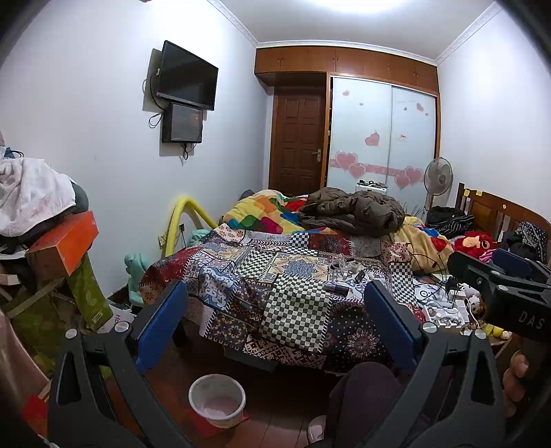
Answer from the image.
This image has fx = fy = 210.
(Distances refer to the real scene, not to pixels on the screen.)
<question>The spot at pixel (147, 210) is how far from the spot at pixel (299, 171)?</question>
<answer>About 2.45 m, straight-line.</answer>
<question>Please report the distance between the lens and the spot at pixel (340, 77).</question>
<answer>Close to 2.12 m.</answer>
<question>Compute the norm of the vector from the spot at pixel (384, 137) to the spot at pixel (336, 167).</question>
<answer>Best guess: 0.75 m.</answer>
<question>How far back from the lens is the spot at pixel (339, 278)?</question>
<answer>Around 0.71 m.</answer>
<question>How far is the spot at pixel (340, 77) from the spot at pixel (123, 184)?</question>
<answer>Close to 2.60 m.</answer>
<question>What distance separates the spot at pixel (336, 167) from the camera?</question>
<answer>2.50 m from the camera.</answer>
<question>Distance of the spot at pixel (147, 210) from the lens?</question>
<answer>1.25 m, roughly.</answer>
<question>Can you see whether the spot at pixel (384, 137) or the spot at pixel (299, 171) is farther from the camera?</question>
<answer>The spot at pixel (299, 171) is more distant.</answer>
